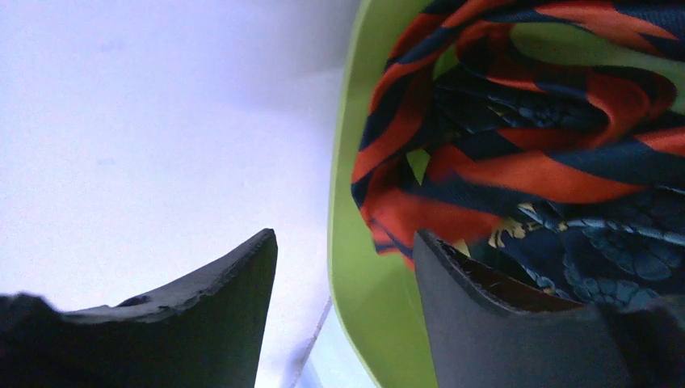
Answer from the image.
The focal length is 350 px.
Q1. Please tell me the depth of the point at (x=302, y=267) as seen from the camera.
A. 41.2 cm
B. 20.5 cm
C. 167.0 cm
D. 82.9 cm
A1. A.

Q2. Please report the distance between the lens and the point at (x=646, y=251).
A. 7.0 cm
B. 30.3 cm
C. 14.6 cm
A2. C.

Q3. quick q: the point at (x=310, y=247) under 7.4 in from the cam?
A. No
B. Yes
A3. A.

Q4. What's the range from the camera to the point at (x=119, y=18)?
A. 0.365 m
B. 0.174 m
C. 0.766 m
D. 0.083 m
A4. B.

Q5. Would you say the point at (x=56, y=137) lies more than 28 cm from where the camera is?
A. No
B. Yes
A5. A.

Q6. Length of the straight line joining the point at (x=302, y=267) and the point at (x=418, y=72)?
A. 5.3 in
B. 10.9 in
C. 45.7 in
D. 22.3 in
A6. B.

